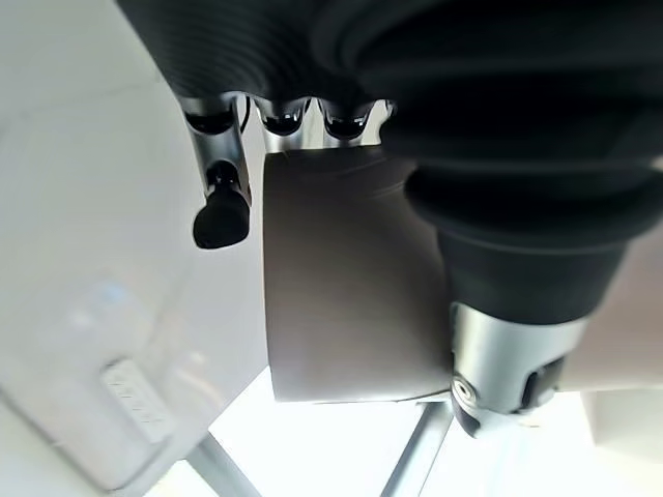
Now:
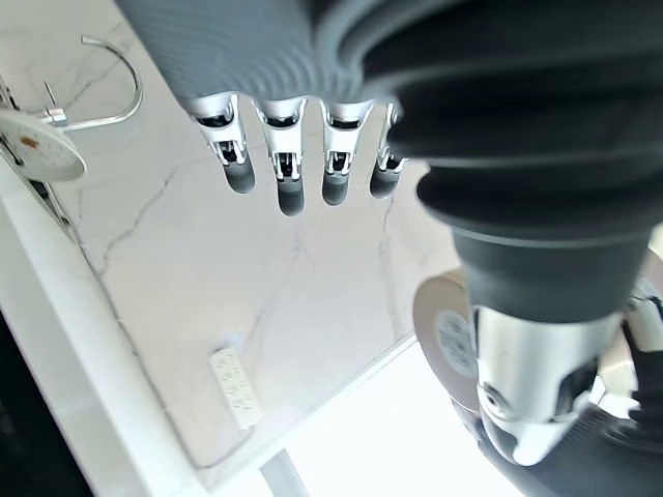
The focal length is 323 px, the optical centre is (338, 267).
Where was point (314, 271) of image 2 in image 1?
[225, 257]
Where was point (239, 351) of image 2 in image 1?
[139, 360]
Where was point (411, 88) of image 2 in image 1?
on the gripper
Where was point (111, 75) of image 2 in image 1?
out of view
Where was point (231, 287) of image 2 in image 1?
[120, 291]
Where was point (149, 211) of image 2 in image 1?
out of view
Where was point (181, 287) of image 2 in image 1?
[49, 301]
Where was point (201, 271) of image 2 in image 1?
[75, 277]
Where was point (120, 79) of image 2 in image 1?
out of view
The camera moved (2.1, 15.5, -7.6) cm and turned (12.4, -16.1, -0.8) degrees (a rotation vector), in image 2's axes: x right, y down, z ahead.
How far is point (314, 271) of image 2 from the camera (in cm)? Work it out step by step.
In image 1: (225, 257)
Lens distortion: small
With the camera's turn undone = (225, 257) rotated by (-12.4, 16.1, 0.8) degrees = (319, 326)
Disparity in y = 326 - 271 = 55 px
Pixels from centre = 326 - 267 = 59 px
Depth = (focal length * move down - pixels from centre * move ahead) / disparity = (323 * 15.5 - 59 * (-7.6)) / 55 = (5006.5 - (-448.4)) / 55 = 5454.9 / 55 = 99.2 cm
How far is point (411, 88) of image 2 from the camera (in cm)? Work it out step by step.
In image 1: it moves with the camera, so can't triangulate
Estimated depth ~ 6.2 cm
